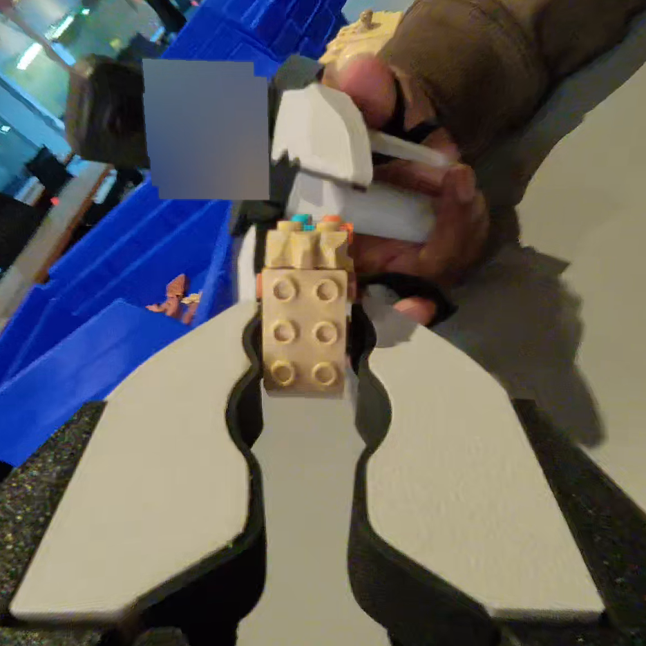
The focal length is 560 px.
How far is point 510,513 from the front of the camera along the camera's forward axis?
0.074 m

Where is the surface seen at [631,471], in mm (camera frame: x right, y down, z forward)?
(100, 49, 183)

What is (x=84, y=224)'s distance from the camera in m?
2.614

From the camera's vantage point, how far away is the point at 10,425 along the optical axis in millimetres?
446

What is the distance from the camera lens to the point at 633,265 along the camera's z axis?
0.232m

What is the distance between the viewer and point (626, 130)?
285mm

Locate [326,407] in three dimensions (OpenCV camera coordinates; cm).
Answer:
(0.1, 4.8, 30.8)

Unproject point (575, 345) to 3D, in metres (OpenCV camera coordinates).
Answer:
(0.101, 0.010, 0.226)

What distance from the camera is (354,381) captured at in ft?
0.995

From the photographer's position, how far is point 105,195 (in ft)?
10.346

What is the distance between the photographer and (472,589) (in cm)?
6.4

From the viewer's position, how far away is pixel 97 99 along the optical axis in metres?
0.245
